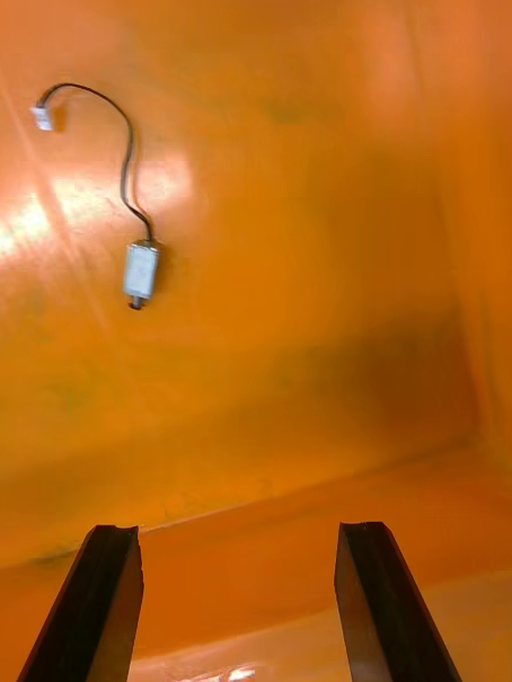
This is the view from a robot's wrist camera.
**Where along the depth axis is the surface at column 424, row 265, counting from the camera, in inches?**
7.4 in

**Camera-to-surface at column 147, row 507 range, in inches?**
8.8 in

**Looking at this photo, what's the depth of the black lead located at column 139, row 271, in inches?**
6.8 in

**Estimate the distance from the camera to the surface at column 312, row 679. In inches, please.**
6.9 in

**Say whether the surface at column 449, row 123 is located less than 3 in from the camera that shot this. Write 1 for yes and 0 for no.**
0

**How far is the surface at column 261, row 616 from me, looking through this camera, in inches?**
6.7 in

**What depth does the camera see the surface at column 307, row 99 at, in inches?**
6.5 in

